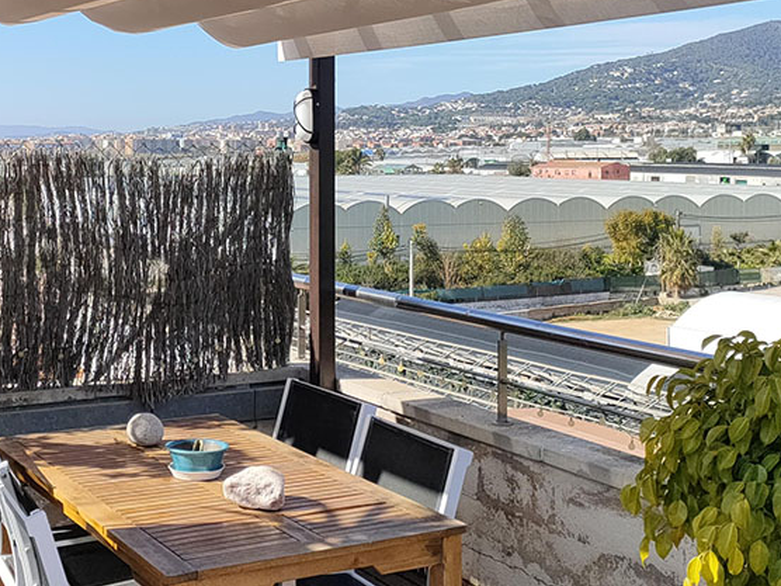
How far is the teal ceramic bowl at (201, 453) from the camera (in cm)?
398.0
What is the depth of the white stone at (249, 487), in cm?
359.0
